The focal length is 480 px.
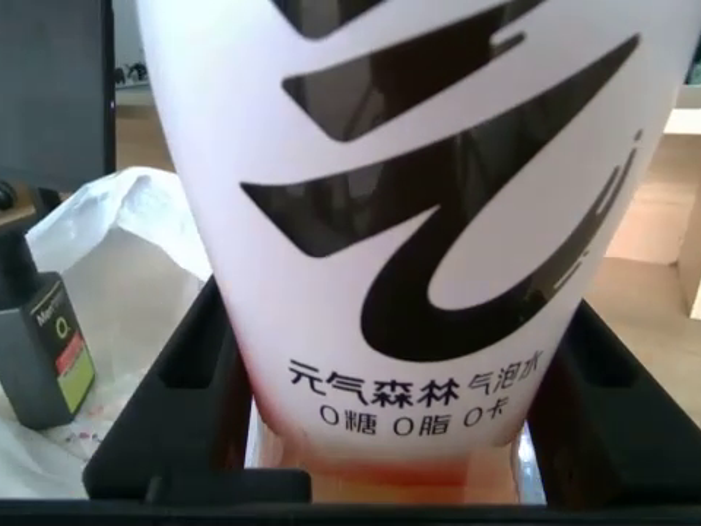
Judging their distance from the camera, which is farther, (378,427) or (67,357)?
(67,357)

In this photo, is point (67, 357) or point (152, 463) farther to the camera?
point (67, 357)

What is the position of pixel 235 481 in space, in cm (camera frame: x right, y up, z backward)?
(-1.5, -2.9, -6.4)

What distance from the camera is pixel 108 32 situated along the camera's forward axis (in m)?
0.44

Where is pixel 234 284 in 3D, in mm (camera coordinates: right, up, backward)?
(-17, -3, -71)

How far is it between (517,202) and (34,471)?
342mm

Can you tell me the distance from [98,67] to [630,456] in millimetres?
520

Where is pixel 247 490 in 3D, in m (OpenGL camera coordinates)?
(-0.014, -0.030, -0.063)

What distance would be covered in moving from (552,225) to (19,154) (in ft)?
2.11

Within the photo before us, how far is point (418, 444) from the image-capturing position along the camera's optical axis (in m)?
0.08

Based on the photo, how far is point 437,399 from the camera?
75 mm

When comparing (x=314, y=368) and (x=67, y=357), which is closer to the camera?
(x=314, y=368)

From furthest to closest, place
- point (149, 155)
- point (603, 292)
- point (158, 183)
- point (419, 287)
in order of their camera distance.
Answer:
point (149, 155) > point (603, 292) > point (158, 183) > point (419, 287)

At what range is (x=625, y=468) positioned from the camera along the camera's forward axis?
0.220ft

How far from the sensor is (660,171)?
433mm

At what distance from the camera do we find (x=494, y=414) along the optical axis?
0.265 feet

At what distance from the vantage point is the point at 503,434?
0.09 m

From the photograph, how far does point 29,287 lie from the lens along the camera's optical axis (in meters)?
0.31

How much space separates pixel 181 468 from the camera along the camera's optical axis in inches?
2.67

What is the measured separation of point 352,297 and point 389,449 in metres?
0.03

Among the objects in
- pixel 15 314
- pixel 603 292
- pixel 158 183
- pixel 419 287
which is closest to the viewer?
pixel 419 287

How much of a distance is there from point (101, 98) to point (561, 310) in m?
0.50

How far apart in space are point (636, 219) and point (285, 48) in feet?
1.70
